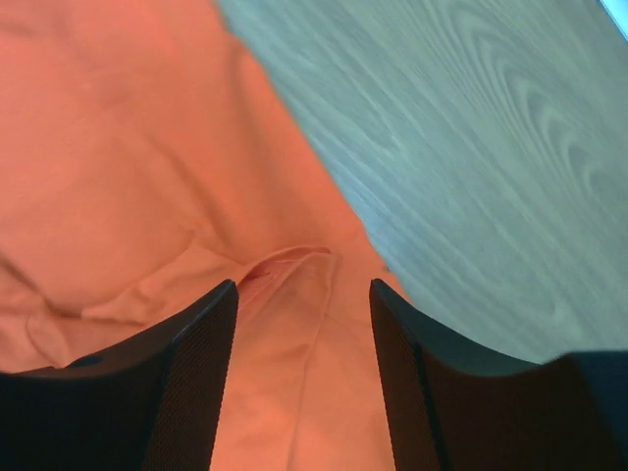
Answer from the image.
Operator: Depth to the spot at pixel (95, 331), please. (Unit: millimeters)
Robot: 201
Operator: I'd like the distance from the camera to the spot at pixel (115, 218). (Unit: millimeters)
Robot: 204
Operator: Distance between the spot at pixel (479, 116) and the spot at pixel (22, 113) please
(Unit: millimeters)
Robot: 242
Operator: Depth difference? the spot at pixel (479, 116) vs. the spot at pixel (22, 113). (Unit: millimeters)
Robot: 30
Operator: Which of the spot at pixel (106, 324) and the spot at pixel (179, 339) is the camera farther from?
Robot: spot at pixel (106, 324)
